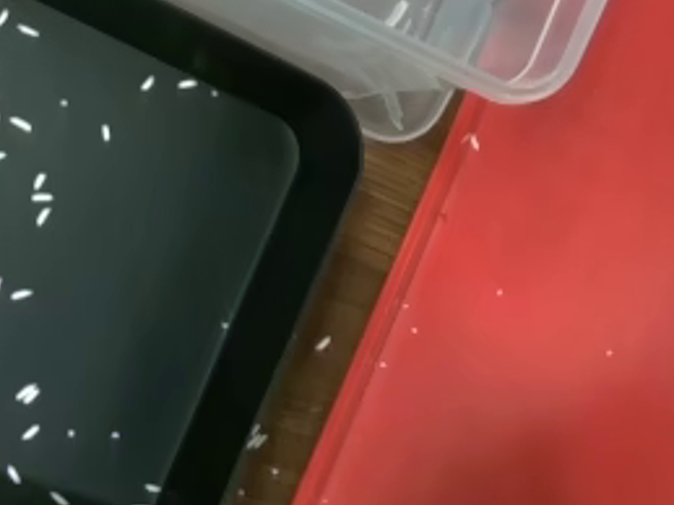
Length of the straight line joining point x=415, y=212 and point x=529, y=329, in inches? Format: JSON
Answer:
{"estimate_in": 2.7}
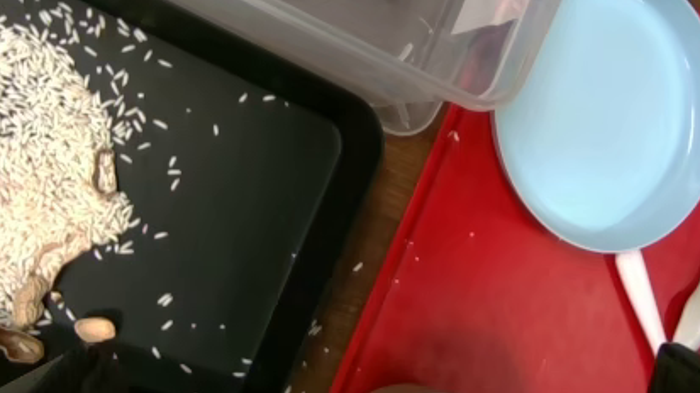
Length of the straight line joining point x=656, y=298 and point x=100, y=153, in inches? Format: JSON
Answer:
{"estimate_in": 14.5}
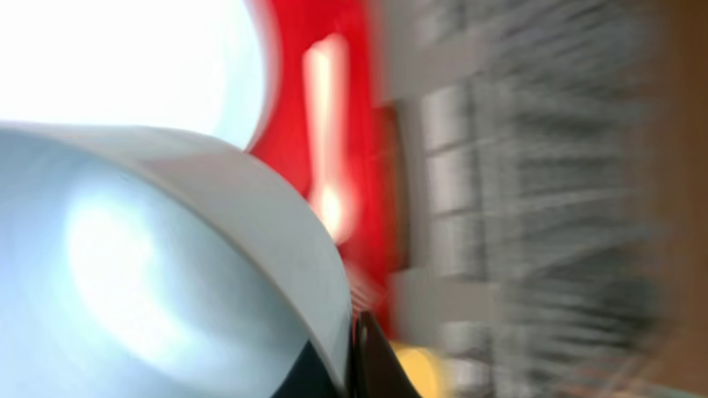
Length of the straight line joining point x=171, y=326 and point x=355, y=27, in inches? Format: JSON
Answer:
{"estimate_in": 10.8}
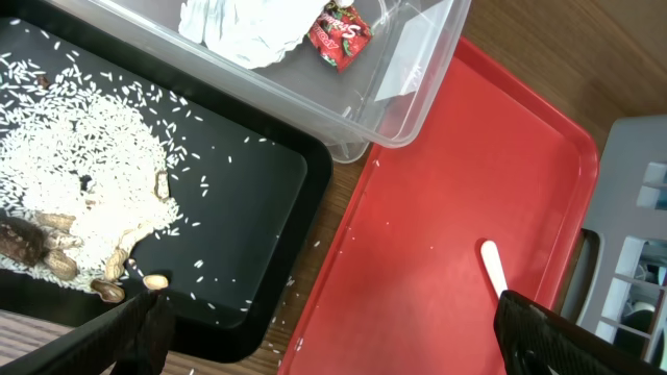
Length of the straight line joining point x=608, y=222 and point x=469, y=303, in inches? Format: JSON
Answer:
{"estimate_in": 8.2}
